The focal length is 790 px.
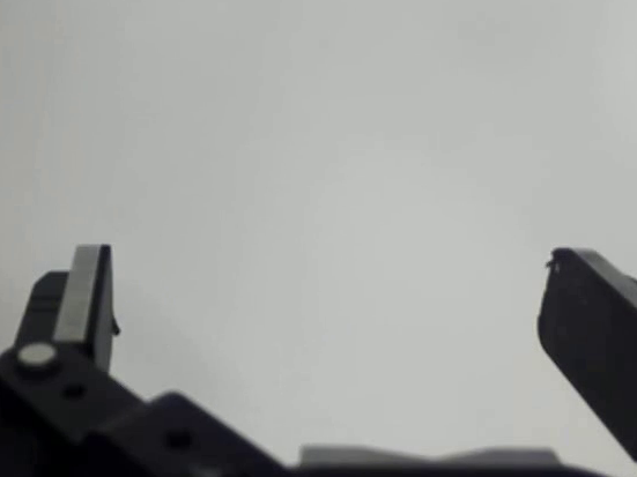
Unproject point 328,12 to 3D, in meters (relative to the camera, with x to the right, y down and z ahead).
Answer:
(0.003, -0.072, 0.251)

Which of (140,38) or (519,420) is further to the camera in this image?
(519,420)

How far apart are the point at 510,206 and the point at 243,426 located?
4.89 inches

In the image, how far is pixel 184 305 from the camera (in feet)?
0.90

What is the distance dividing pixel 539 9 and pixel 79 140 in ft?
0.51

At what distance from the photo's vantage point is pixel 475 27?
267 millimetres

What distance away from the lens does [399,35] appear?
261 millimetres

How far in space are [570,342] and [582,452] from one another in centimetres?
20.1

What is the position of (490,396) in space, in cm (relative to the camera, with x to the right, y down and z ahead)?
(6.3, 5.9, 32.3)

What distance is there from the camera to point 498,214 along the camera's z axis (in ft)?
0.97

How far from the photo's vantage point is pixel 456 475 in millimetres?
95

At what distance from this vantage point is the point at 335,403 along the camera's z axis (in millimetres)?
305

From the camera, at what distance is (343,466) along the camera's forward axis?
3.70 inches

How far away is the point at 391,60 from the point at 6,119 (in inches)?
4.94

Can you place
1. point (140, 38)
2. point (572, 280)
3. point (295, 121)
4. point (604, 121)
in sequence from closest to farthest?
point (572, 280), point (140, 38), point (295, 121), point (604, 121)

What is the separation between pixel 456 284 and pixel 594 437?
0.09 m

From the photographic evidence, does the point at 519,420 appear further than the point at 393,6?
Yes

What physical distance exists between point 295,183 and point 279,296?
0.04 m

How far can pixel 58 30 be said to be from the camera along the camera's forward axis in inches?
8.99

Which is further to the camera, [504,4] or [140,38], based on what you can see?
[504,4]

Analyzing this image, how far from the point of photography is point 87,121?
0.24 metres

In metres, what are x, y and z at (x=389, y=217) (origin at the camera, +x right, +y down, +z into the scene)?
(0.023, -0.008, 0.283)

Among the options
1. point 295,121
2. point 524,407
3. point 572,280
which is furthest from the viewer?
point 524,407
